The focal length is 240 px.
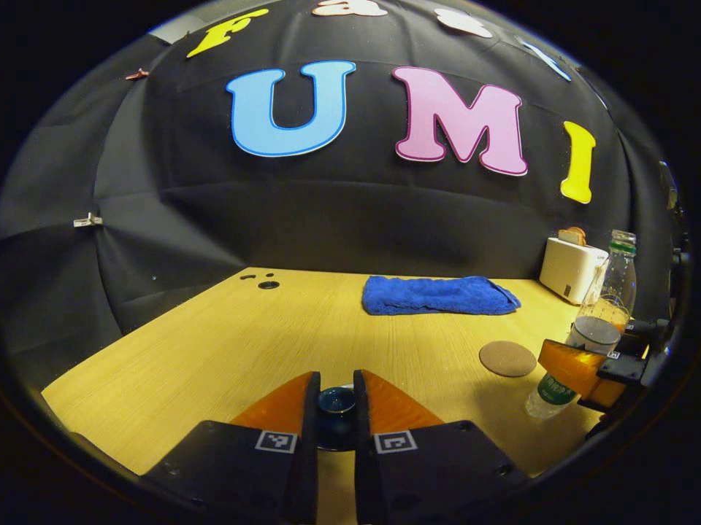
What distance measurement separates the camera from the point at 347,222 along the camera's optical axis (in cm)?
59.1

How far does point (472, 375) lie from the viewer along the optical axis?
0.242m

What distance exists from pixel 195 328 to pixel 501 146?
0.811 m

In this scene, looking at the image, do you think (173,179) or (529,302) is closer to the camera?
(529,302)

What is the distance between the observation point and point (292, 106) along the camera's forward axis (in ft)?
1.481

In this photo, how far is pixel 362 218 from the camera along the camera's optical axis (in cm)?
58.1

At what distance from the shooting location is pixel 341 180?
0.538m

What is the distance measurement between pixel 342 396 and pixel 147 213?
805 millimetres

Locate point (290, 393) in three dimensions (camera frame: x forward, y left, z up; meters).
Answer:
(0.106, 0.031, -0.080)

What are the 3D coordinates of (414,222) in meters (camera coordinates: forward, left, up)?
(0.570, -0.160, 0.113)

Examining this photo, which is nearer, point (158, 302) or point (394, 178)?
point (394, 178)

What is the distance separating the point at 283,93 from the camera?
43.3 centimetres

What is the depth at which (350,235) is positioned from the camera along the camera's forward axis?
24.02 inches

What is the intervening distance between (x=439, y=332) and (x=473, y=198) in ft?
1.252

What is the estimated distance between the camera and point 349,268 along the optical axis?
0.663 meters

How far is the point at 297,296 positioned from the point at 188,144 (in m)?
0.604

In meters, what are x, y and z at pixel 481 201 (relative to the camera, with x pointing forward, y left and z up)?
(0.513, -0.332, 0.175)

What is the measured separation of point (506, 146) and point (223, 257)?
2.948ft

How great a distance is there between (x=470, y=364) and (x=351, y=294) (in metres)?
0.346

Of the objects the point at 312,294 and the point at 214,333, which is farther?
the point at 312,294

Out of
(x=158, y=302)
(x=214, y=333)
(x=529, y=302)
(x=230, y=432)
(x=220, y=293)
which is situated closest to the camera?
(x=230, y=432)

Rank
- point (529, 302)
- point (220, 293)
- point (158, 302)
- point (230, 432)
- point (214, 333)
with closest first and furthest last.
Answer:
point (230, 432)
point (214, 333)
point (529, 302)
point (220, 293)
point (158, 302)

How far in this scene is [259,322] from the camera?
403 mm
